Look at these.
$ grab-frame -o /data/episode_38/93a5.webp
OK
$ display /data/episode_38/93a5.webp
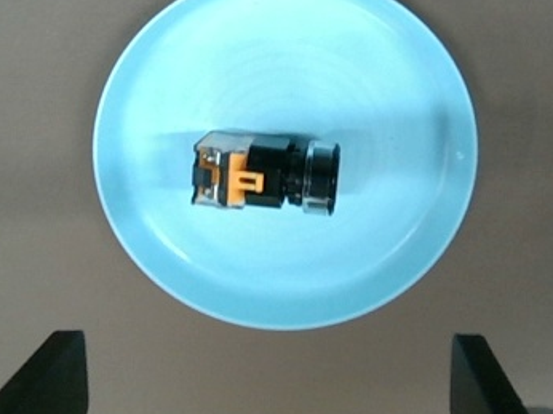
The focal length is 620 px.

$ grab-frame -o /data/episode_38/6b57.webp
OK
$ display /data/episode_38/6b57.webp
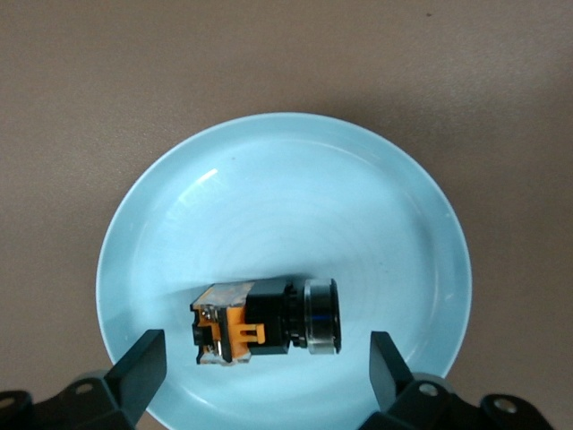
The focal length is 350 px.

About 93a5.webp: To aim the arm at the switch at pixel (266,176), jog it 0.3 in to the left and 1.3 in up.
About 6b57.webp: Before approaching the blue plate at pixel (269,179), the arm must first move 0.0 in to the right and 3.2 in up.
